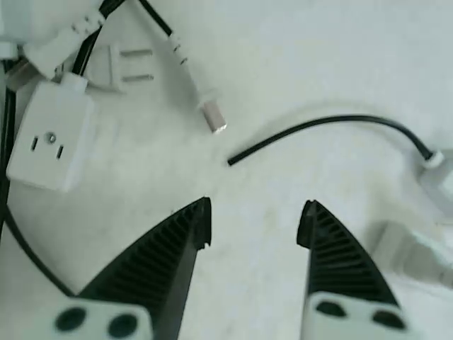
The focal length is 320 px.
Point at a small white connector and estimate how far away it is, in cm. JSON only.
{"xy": [207, 112], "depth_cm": 17.8}
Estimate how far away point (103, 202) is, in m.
0.182
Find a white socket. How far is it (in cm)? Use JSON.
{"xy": [45, 144], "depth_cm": 15.9}
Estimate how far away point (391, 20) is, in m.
0.189
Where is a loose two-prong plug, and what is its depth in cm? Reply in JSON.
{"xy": [105, 69], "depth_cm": 17.5}
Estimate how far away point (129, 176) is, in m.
0.181
